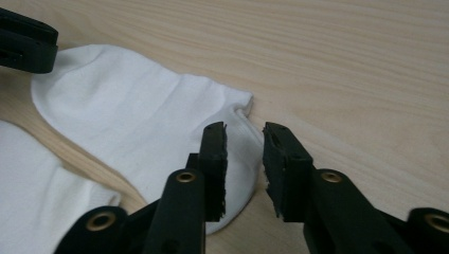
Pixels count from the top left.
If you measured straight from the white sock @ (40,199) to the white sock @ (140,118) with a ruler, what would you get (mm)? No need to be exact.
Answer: 72 mm.
